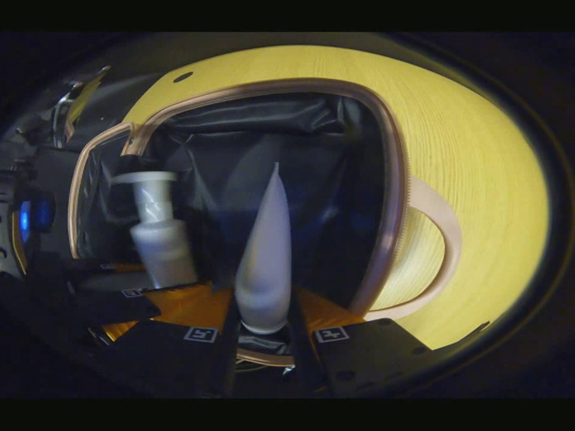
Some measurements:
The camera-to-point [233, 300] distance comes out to 10.8 centimeters.
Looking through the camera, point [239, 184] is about 16.2 centimeters away.
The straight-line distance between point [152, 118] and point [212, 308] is 20.1 centimeters.
